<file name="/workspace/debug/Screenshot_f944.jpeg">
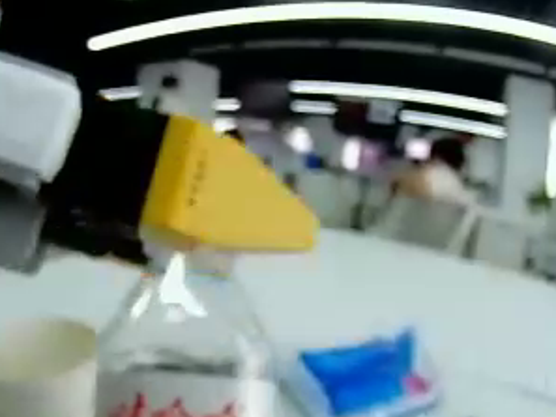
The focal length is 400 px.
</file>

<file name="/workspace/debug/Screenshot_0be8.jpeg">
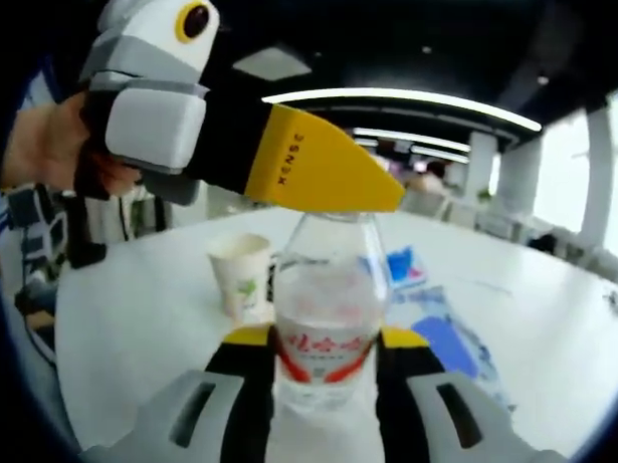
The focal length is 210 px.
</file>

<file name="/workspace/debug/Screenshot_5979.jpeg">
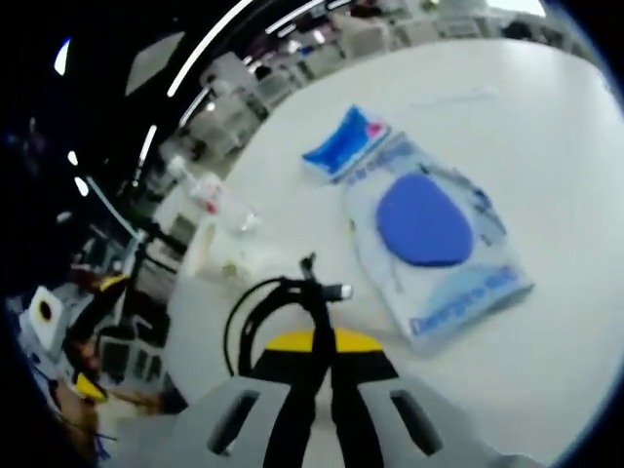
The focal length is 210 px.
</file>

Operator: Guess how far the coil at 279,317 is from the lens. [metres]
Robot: Approximately 0.21 m.
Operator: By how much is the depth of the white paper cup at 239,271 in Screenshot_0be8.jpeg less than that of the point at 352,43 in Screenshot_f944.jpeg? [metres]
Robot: 4.82 m.
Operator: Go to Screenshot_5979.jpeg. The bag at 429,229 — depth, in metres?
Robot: Approximately 0.16 m.
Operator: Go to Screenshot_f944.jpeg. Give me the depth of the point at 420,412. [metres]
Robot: Approximately 0.28 m.
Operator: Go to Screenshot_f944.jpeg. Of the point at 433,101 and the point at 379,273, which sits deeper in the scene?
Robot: The point at 433,101.
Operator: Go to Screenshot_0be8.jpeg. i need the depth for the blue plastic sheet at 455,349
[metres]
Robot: Approximately 0.16 m.
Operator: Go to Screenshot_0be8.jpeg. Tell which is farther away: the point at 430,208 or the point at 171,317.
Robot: The point at 430,208.
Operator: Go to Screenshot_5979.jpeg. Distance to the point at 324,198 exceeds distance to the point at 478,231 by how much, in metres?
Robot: Approximately 0.14 m.
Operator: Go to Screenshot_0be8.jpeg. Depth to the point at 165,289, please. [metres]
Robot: Approximately 0.24 m.
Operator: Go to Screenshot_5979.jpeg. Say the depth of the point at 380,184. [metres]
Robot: Approximately 0.22 m.
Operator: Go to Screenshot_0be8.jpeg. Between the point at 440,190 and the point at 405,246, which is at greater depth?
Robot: The point at 440,190.
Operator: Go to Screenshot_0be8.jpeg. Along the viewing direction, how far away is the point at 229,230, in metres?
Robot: Approximately 0.50 m.
